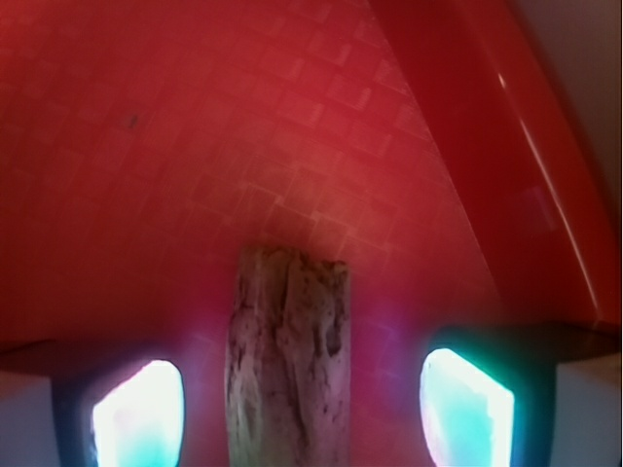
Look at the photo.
What's the distance to the spot at (249,123) from the camera position in millimetres?
86 mm from the camera.

What's the distance to the spot at (264,119) from the camera position in millimetres?
86 mm from the camera.

What's the distance to the spot at (125,143) from the camera position in millimetres?
82 mm from the camera.

What's the distance to the spot at (160,176) from the camera position in millimetres?
82 mm from the camera.

What's the distance to the spot at (156,80) from the camera position in millimetres?
84 mm from the camera.

What's the distance to the spot at (170,176) from the camera position in millimetres?
83 mm from the camera.

Depth of the spot at (362,350) from the viewer in millimetres?
Roughly 83 mm.

